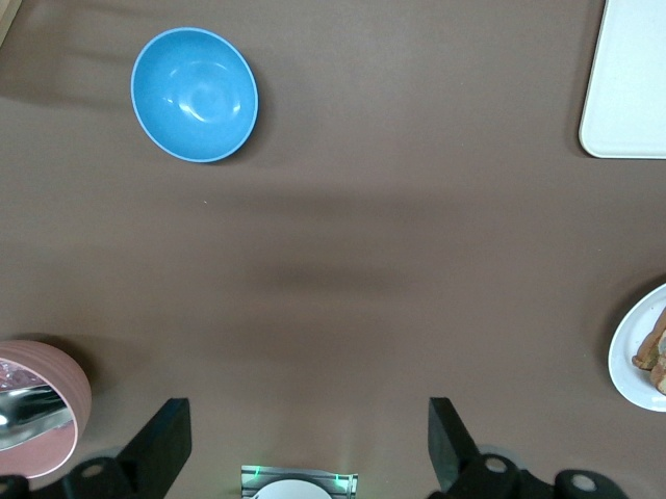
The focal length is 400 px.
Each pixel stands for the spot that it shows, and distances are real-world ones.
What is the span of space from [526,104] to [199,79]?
38.2cm

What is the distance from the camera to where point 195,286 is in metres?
0.554

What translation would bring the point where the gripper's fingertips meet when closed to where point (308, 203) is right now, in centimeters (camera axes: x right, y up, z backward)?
(-2.5, 12.7, -35.1)

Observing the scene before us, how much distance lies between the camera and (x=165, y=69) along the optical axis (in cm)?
43.6

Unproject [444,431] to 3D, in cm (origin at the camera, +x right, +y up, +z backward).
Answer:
(3.3, -5.5, -12.4)

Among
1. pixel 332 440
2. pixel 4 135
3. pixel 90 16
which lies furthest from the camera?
pixel 332 440

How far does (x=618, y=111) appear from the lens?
1.559ft

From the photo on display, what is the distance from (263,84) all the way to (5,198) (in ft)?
1.200

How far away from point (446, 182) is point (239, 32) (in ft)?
0.984

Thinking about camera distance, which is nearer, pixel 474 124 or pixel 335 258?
pixel 474 124

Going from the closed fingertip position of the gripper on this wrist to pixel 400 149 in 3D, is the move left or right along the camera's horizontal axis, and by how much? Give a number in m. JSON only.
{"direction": "right", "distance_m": 0.088}

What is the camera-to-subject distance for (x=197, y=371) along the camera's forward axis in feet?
1.970

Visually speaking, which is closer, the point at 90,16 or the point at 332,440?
the point at 90,16

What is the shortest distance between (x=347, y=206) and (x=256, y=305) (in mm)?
188

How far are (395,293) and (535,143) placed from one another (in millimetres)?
258

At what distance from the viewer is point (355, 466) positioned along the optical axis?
26.00 inches

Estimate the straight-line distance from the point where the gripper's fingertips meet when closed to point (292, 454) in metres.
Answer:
0.558

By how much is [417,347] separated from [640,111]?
406 mm

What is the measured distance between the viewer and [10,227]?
52.7 centimetres

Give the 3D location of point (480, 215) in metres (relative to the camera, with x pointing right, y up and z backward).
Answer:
(0.186, 0.050, -0.520)

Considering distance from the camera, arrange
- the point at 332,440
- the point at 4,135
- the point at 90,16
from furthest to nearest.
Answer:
the point at 332,440, the point at 4,135, the point at 90,16

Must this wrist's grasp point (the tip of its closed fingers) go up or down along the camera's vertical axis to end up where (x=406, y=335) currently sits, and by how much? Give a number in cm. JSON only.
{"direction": "down", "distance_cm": 5.4}

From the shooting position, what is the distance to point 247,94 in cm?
44.9

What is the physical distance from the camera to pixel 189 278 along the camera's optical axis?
0.550 m

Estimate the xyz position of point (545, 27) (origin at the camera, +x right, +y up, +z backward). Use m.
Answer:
(0.235, 0.255, -0.449)

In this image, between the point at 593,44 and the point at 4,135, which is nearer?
the point at 593,44

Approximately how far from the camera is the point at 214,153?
0.460m
